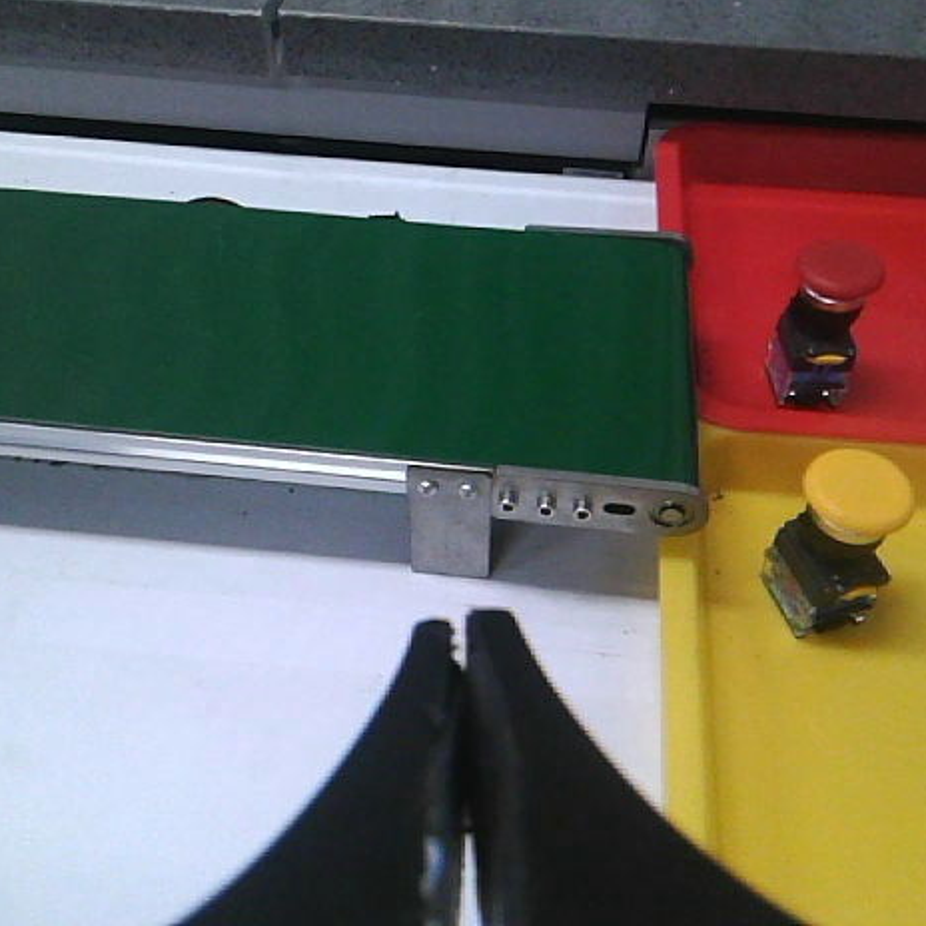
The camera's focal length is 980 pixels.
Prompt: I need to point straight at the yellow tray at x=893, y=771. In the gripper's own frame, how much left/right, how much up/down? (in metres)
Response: Right: 0.15 metres / down: 0.17 metres

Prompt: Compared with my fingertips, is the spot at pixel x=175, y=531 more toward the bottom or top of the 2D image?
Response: Top

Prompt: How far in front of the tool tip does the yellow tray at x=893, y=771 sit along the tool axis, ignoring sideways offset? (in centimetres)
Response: ~19 centimetres

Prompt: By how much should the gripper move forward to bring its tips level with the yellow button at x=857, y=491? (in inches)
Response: ~9 inches

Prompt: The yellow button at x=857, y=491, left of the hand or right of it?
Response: Right

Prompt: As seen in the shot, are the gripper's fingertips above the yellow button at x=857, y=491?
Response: No

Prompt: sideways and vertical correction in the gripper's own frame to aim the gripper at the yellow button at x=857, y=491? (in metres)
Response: Right: 0.14 metres / down: 0.07 metres

